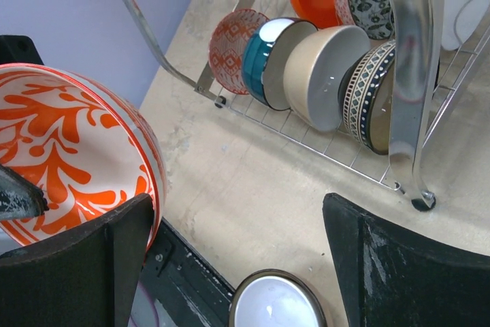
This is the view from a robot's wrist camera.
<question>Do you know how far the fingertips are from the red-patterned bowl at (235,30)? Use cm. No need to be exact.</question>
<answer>31</answer>
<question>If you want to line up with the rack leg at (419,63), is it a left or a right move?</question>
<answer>right</answer>
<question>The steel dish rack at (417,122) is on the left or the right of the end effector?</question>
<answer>right</answer>
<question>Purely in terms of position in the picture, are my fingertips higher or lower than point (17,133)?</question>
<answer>lower</answer>
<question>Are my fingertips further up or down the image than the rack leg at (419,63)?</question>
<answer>down</answer>
